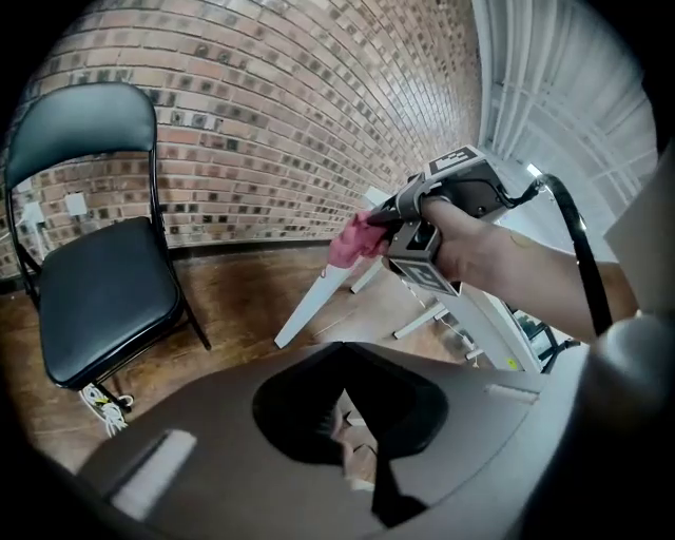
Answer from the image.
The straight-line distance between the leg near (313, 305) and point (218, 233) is 27.9 inches.
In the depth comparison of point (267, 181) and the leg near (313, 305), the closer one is the leg near (313, 305).
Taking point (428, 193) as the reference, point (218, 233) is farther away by 23.3 inches.
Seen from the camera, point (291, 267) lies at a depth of 44.1 inches.
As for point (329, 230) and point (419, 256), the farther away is point (329, 230).
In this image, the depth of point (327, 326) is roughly 37.4 inches.
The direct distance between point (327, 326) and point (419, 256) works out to 35.8 inches.
